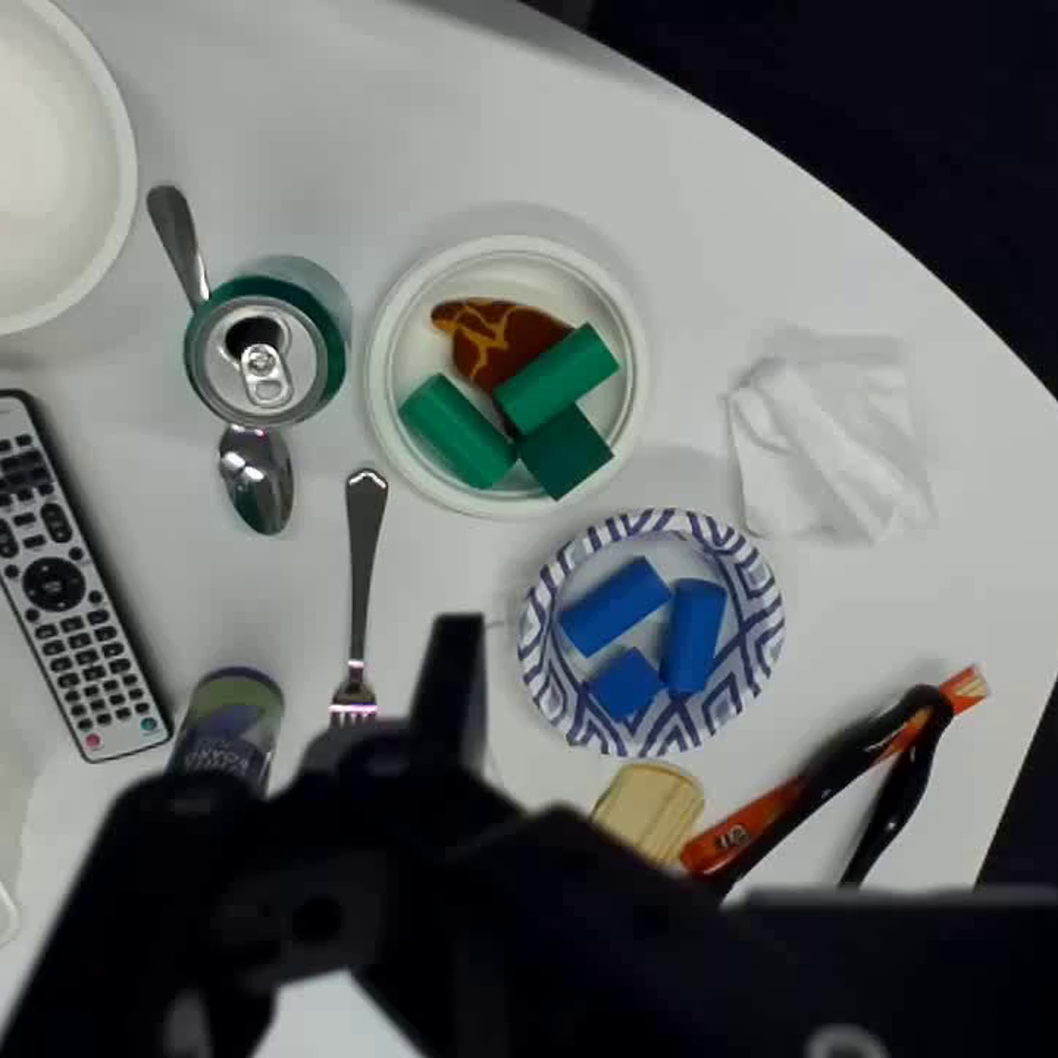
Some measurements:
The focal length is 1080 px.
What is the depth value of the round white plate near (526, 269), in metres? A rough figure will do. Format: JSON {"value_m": 0.57}
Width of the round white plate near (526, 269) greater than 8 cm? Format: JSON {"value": true}
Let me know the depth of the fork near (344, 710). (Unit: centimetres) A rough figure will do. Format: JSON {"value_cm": 63}
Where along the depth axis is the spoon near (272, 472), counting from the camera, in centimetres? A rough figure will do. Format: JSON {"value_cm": 56}
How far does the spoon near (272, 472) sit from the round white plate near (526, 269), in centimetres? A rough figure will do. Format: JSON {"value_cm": 17}
